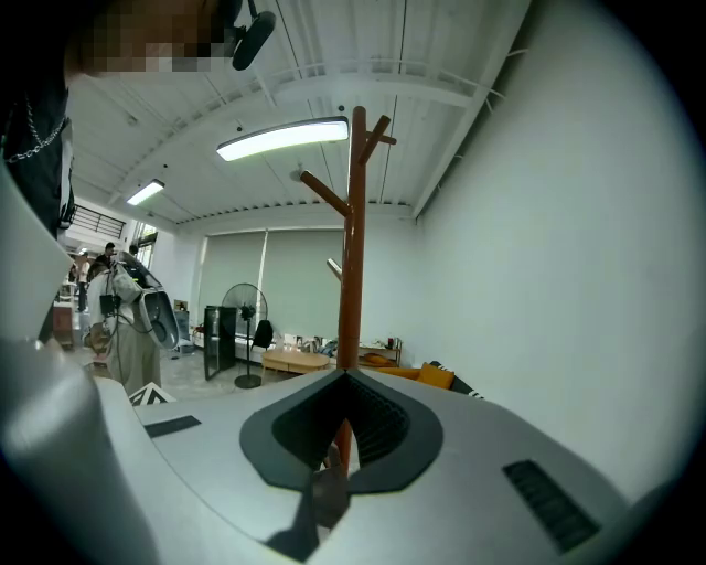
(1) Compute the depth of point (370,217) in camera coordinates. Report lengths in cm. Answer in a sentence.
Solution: The camera is separated from point (370,217) by 253.7 cm.
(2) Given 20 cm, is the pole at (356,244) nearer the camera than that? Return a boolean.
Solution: false
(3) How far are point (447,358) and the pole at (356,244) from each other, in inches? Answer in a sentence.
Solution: As the crow flies, point (447,358) to the pole at (356,244) is 68.6 in.
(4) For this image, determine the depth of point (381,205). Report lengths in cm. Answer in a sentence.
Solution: Point (381,205) appears at a camera distance of 250.1 cm.
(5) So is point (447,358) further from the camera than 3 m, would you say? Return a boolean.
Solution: false
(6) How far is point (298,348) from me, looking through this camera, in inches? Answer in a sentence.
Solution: The distance between the lens and point (298,348) is 99.3 in.
